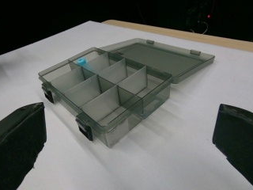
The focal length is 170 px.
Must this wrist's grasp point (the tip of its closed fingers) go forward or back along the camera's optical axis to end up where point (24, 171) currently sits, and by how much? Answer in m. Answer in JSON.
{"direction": "back", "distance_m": 0.047}

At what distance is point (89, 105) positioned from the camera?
0.222 metres

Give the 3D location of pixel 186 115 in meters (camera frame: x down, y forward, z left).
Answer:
(0.028, 0.242, -0.081)

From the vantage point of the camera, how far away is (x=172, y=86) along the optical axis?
0.296m

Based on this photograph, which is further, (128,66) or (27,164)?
(128,66)

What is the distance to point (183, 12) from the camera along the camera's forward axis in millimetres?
1375

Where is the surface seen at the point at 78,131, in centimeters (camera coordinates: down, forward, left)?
(5.2, 23.7, 6.8)

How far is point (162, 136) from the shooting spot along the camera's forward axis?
21.8 centimetres

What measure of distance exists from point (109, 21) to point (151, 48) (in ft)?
1.234

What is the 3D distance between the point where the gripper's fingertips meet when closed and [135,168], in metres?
0.106

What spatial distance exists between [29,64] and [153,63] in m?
0.324

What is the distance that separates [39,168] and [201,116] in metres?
0.215

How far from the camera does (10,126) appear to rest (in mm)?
60

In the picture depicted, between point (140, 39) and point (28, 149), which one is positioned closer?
point (28, 149)

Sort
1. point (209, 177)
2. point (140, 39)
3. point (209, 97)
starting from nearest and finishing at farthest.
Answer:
point (209, 177), point (209, 97), point (140, 39)

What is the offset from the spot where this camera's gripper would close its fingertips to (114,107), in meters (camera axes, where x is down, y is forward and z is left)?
(0.012, 0.146, 0.018)

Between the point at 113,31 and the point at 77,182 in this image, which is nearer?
the point at 77,182

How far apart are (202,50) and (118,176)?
0.319 metres

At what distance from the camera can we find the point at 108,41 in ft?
1.608

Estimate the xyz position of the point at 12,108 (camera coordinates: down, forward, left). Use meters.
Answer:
(0.024, 0.299, 0.211)

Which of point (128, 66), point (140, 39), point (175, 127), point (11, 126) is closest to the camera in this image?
point (11, 126)

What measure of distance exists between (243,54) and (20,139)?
1.315 feet

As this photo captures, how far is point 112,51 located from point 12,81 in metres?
0.243

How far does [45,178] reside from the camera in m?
0.188

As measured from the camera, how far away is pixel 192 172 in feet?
0.590

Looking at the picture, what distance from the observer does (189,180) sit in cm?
17.4

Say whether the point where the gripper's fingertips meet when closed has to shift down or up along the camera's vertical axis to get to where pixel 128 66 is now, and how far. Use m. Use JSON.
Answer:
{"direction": "up", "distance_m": 0.058}
